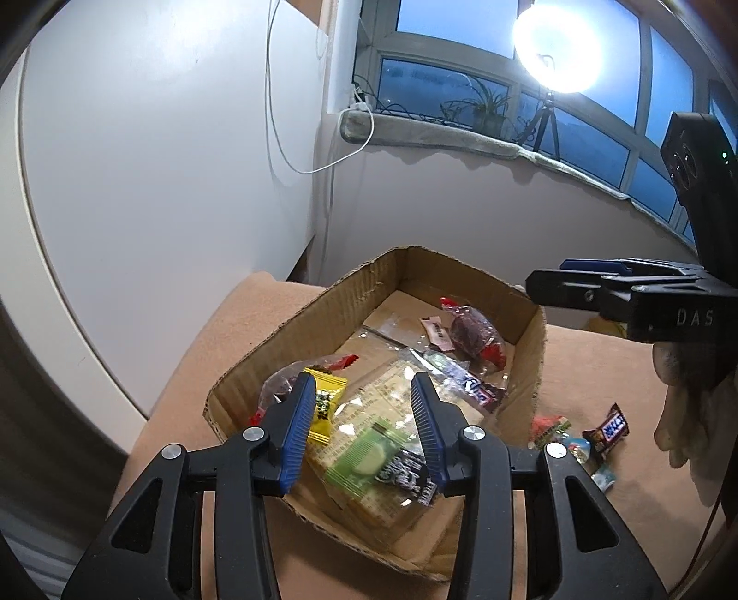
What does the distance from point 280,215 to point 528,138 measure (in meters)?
0.674

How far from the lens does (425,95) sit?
1.027 metres

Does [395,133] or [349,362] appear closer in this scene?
[349,362]

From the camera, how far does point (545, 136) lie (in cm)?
57.5

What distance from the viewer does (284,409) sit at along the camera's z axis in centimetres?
9.2

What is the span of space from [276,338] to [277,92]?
0.355 metres

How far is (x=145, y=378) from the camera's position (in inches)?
7.24

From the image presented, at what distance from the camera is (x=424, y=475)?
13.5 centimetres

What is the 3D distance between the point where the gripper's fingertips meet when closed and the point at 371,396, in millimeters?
50

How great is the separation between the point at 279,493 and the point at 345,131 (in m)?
0.654

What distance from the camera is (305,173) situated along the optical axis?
0.533m

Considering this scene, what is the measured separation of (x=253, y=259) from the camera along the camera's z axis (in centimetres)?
38.2

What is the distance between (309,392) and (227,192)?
0.876 ft

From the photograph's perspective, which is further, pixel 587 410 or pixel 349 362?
pixel 587 410

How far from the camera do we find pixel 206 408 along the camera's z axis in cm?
13.4

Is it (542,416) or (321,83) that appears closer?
(542,416)

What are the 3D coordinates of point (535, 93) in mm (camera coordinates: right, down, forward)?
(840, -1048, 895)

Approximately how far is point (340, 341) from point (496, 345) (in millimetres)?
139

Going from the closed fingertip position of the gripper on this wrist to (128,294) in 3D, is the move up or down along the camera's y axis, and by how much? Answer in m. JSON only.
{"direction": "up", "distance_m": 0.045}

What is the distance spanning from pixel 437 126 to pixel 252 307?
0.549 meters

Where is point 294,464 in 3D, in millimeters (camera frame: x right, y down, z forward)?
(-21, 47, 75)

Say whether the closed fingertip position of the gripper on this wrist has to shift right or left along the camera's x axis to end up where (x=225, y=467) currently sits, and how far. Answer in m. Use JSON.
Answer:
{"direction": "left", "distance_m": 0.037}

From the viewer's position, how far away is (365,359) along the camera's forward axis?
9.86 inches

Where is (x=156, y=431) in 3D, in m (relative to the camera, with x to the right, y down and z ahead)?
(-0.168, 0.100, 0.169)

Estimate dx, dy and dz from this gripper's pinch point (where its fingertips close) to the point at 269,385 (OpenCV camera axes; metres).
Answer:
(-0.058, 0.012, 0.033)

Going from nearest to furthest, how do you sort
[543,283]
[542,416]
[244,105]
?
[543,283], [542,416], [244,105]

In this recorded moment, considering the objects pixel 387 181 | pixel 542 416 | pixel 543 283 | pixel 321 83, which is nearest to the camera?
pixel 543 283
